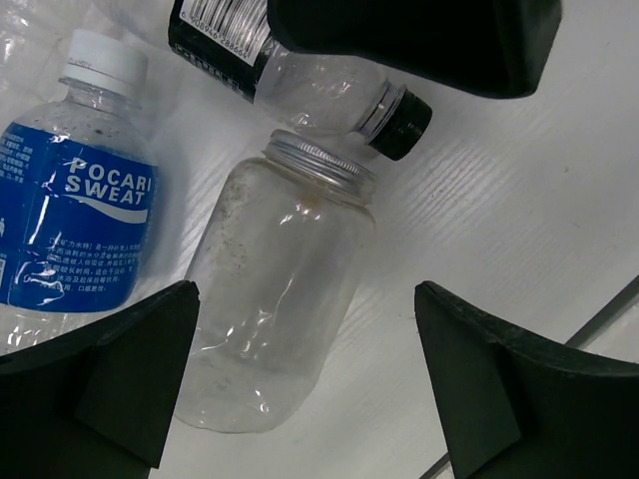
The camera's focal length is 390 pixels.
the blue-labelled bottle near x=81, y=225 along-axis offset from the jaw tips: 2.2 cm
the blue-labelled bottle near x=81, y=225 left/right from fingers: Left 9.0 cm
